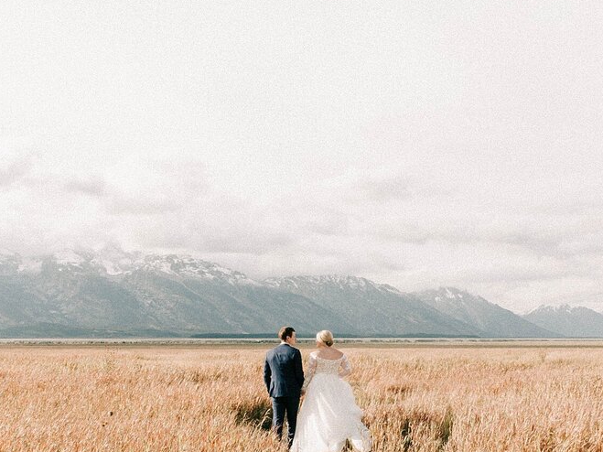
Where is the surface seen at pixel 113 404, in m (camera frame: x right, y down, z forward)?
(-3.98, 3.87, 11.33)

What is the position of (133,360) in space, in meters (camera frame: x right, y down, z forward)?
(-9.99, 8.22, 31.90)

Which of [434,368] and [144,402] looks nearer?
[144,402]

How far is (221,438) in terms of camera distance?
7.27 metres

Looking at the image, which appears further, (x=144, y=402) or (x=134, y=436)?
(x=144, y=402)

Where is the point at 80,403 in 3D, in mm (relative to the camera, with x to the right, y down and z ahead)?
(-4632, 3793, 11188)

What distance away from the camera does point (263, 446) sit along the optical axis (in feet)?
25.2

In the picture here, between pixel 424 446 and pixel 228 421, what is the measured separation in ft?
11.2

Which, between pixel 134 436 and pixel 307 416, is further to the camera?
pixel 307 416

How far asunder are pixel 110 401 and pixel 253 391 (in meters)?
3.77

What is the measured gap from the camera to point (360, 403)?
43.0 feet

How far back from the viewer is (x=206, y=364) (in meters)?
28.7

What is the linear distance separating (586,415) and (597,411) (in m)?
1.41

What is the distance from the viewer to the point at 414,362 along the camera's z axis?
29746 millimetres

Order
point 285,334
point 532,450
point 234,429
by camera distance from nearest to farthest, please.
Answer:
point 532,450
point 234,429
point 285,334

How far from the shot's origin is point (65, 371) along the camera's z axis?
20677 mm

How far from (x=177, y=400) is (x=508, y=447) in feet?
24.2

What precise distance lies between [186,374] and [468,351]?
204 ft

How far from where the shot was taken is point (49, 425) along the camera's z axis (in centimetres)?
779

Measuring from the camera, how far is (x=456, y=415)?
9.86 m

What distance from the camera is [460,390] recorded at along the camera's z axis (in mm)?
14278

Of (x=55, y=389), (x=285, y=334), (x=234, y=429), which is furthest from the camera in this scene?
(x=55, y=389)

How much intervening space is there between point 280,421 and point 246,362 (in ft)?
66.9
